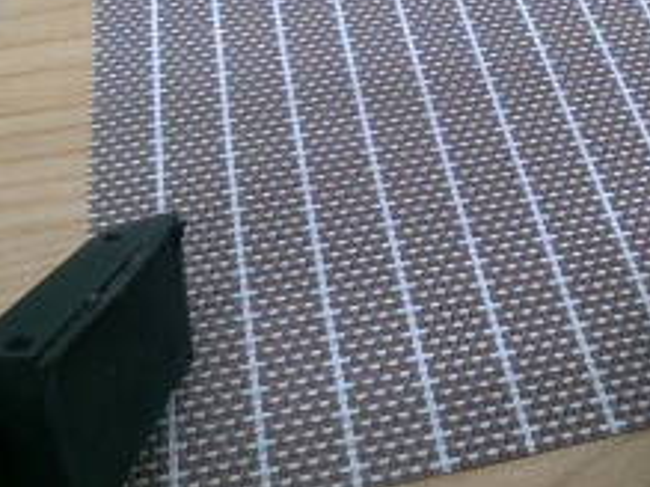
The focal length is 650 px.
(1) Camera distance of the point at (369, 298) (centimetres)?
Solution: Somewhere near 10.5 cm.
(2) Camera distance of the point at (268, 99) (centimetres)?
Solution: Somewhere near 12.5 cm.
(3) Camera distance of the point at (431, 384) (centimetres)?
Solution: Somewhere near 9.8 cm.
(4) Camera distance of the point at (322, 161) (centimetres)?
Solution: Somewhere near 11.8 cm.
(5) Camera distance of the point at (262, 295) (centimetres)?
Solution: Somewhere near 10.8 cm.
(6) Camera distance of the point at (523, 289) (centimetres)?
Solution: Somewhere near 10.4 cm.
